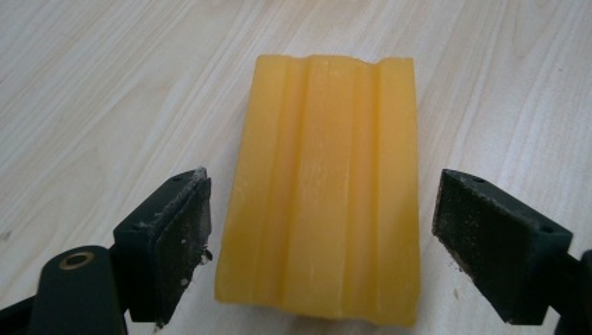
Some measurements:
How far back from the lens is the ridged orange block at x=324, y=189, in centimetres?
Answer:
Looks like 11.3 cm.
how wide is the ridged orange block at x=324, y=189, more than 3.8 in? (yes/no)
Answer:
no
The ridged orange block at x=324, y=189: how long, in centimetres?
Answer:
I'd guess 10.4 cm.
